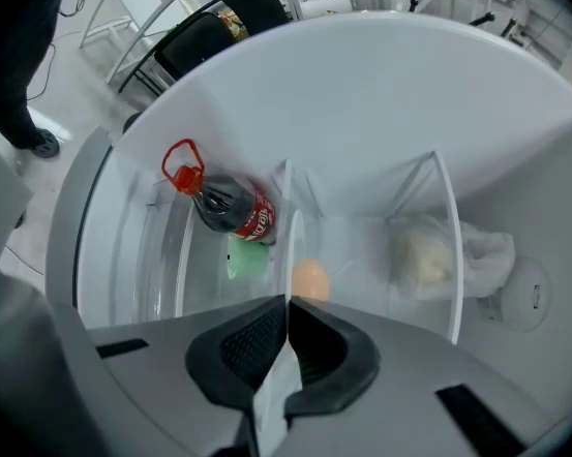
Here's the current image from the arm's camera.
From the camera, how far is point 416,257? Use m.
0.242 meters.

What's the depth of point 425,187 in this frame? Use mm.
220 millimeters.

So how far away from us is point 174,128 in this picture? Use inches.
6.1 inches.

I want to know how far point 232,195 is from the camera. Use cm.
22.8 centimeters.

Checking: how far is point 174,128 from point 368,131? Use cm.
23.9 centimeters.

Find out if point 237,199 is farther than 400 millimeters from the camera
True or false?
False.

